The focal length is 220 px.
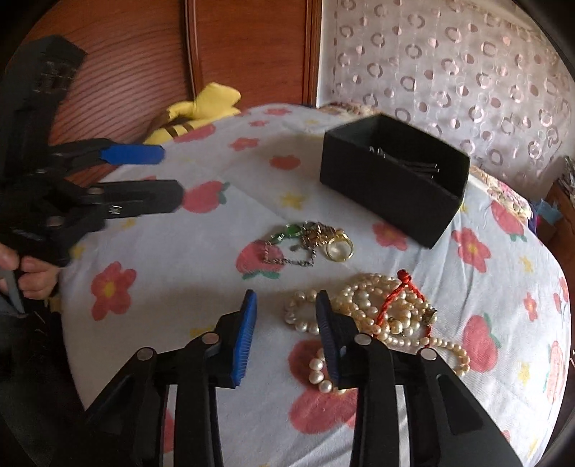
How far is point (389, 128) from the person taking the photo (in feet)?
0.748

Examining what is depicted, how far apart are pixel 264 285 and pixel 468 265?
18.0 cm

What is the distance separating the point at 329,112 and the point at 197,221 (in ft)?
3.666

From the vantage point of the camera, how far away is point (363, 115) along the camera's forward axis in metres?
1.014

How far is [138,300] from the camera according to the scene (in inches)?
5.19

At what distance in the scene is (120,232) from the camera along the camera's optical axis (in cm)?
17.4

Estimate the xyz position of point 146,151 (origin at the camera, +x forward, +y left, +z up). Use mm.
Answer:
(153, 122, 80)

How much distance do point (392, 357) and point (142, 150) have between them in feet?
0.727

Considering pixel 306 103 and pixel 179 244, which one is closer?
pixel 179 244

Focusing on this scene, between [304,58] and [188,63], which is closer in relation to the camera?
[188,63]

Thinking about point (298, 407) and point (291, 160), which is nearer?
point (298, 407)

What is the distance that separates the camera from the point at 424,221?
0.496 feet

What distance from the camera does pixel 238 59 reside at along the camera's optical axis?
67.7 centimetres

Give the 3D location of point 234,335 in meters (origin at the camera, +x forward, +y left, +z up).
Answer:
(0.078, 0.020, -0.036)

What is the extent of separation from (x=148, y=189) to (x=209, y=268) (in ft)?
0.248

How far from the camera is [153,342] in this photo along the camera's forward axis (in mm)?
114

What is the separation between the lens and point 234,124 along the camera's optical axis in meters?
0.331

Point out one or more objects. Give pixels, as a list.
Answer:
- green-stone chain [309, 242]
- red cord [381, 312]
